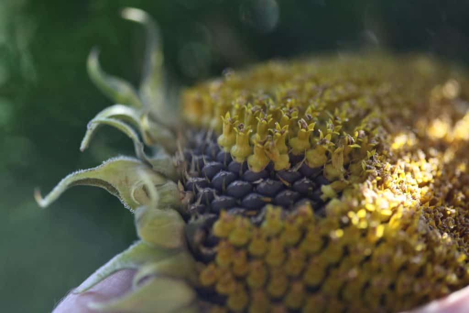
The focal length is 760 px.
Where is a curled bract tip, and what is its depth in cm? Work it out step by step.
Pixel: (110, 181)
Endpoints: (35, 191), (165, 178)
Size in pixels = sqrt((165 - 35)^2 + (191 - 178)^2) = 131 px
True size: about 2.7 cm
Distance = focal length * true size / size in pixels = 760 * 2.7 / 131 = 15.7 cm
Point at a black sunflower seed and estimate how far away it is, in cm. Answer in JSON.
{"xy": [255, 201], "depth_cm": 15.1}
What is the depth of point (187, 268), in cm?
14.5
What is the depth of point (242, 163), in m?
0.158
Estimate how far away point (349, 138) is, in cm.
15.8
